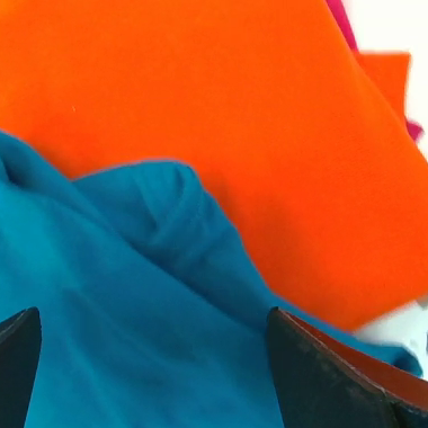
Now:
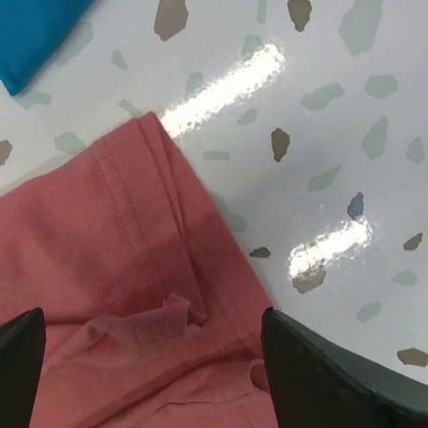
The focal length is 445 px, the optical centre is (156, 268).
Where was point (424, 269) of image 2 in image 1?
out of view
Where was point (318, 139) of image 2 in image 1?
out of view
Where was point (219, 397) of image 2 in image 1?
out of view
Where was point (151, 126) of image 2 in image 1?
out of view
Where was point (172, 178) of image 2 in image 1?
out of view
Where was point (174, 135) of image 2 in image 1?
out of view
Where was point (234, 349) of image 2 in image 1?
out of view
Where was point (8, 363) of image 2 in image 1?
on the gripper
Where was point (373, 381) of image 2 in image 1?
on the gripper
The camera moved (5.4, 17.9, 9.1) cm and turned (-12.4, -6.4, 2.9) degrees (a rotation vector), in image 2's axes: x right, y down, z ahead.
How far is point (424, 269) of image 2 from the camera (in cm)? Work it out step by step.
Same point in image 1: out of view, so can't triangulate
Depth by eye ≈ 18.4 cm
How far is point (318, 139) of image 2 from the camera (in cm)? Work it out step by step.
Same point in image 1: out of view, so can't triangulate
Depth by eye ≈ 17.7 cm
